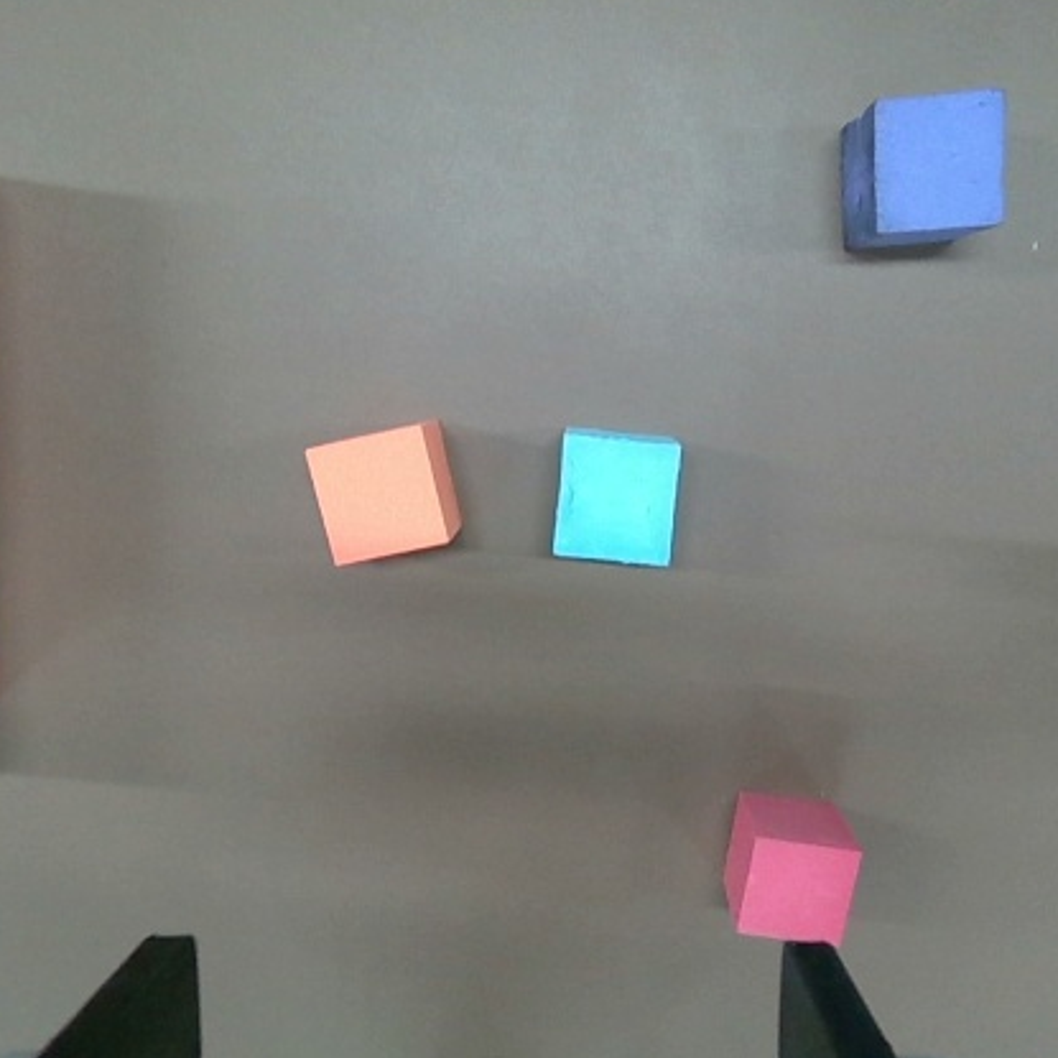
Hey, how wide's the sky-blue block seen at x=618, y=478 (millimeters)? 56 millimeters.
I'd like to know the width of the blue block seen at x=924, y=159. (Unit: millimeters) 72 millimeters.
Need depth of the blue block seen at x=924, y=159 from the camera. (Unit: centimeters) 45.1 centimeters.
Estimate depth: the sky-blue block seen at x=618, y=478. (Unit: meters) 0.483 meters.
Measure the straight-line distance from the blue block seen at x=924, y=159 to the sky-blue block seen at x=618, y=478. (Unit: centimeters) 20.2 centimeters.
